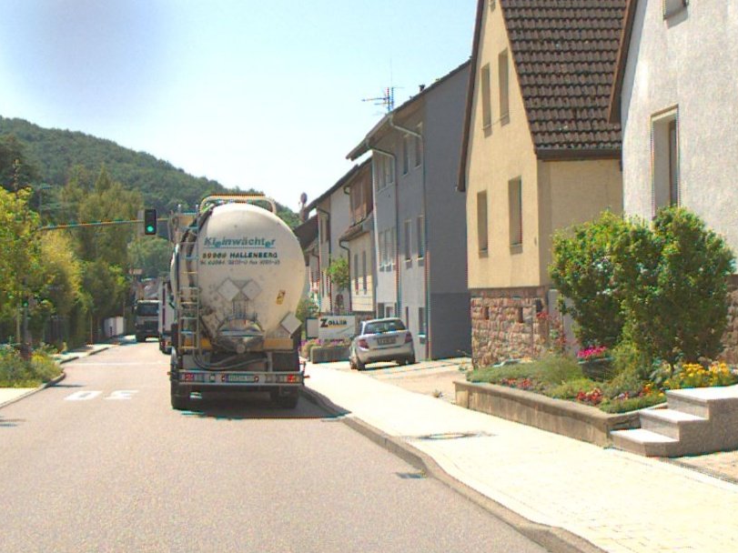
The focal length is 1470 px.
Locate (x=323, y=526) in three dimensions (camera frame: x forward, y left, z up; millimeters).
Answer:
(11341, 352, -1848)

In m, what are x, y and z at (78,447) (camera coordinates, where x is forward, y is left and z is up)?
(19.22, 3.82, -2.13)

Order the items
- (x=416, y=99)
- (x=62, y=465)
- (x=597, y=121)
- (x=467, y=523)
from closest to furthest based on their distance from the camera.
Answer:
(x=467, y=523)
(x=62, y=465)
(x=597, y=121)
(x=416, y=99)

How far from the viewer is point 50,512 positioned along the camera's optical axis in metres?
12.1

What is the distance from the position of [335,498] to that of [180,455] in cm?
504

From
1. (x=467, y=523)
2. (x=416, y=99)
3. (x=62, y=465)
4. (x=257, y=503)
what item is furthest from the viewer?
(x=416, y=99)

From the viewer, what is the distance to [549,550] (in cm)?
994

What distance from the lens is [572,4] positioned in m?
32.3

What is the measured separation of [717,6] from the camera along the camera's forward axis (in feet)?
63.7

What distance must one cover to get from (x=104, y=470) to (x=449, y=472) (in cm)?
374

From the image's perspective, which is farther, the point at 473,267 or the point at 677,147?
the point at 473,267

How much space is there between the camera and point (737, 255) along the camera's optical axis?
16.9 m

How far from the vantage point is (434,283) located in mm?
44475

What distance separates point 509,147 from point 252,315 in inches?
330

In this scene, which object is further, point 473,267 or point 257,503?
point 473,267

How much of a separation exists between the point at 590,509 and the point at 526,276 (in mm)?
19738

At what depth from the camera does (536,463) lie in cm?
1493

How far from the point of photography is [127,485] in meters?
14.3

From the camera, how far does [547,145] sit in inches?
1149

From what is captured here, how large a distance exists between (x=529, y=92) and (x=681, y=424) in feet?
54.9

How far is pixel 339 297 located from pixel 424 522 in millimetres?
59006

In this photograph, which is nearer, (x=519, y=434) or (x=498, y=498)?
(x=498, y=498)

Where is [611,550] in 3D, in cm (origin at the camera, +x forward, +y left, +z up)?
(921, -153, -164)
